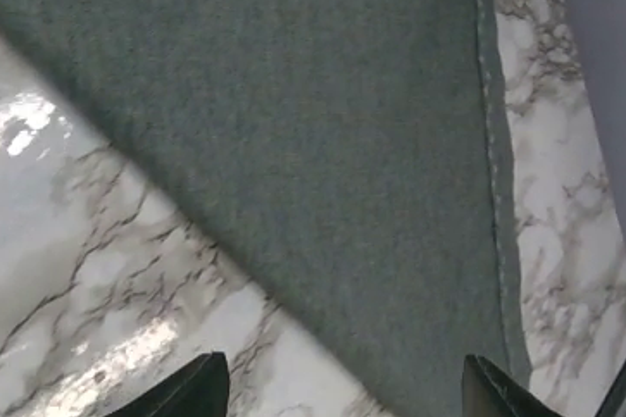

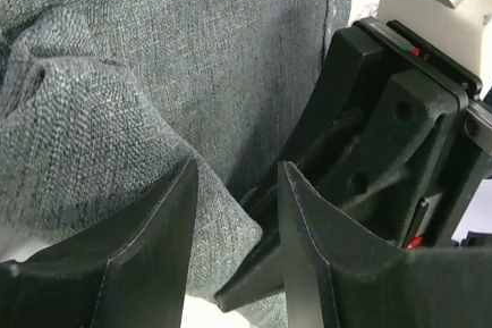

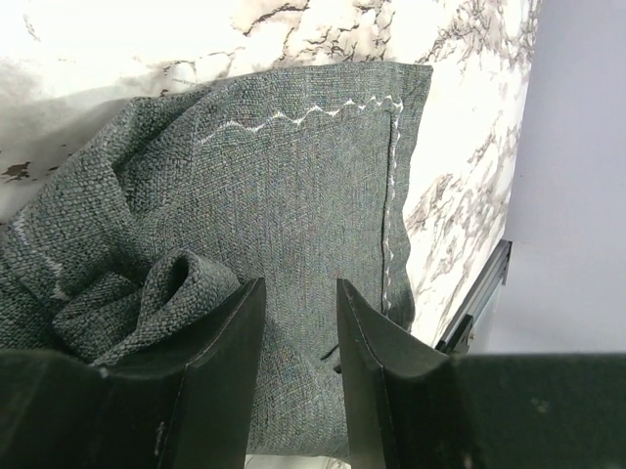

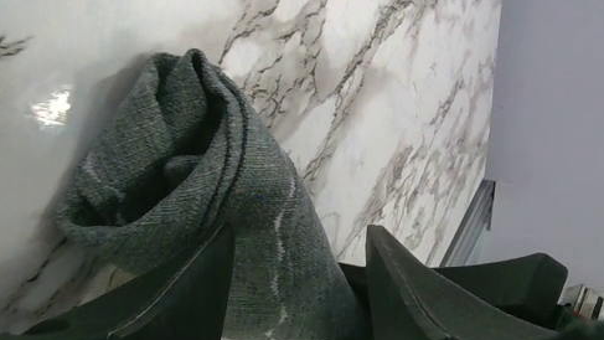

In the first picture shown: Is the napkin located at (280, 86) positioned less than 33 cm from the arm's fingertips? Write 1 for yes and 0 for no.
1
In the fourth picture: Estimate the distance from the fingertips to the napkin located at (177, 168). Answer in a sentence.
The separation between the fingertips and the napkin located at (177, 168) measures 4 cm.
